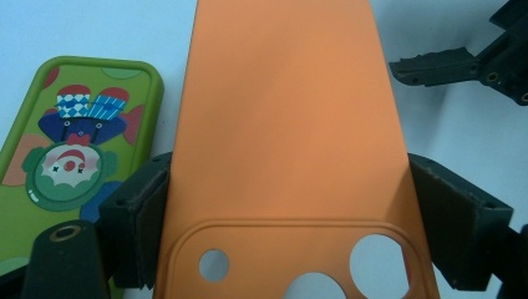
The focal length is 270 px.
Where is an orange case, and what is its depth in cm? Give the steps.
Location: (292, 180)
Edges: (174, 149), (405, 149)
Size in pixels = 405 - 174 = 231 px
Real size ≈ 6.7 cm
Depth = focal length × real size / size in pixels = 270 × 6.7 / 231 = 7.8 cm
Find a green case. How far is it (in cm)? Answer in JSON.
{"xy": [77, 143], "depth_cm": 15.2}
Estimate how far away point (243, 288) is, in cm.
6.4
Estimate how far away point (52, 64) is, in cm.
17.0
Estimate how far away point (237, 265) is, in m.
0.065
